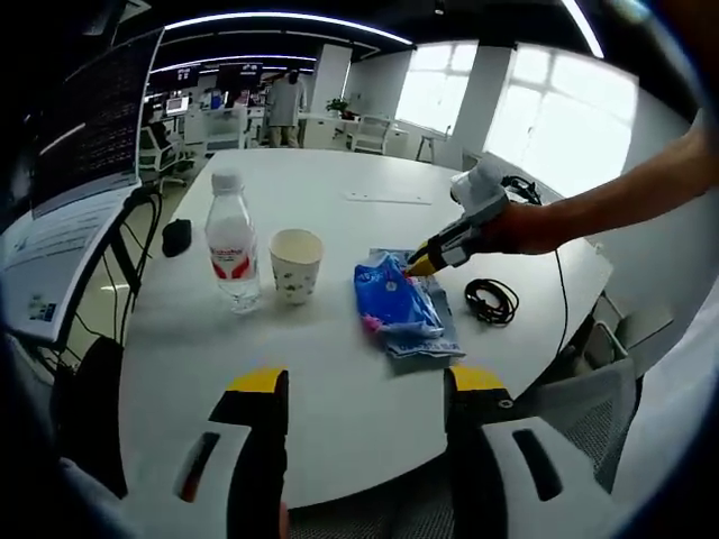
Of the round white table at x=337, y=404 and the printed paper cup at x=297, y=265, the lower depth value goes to the round white table.
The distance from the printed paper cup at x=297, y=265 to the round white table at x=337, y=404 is 16 cm.
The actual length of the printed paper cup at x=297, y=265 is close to 10 cm.
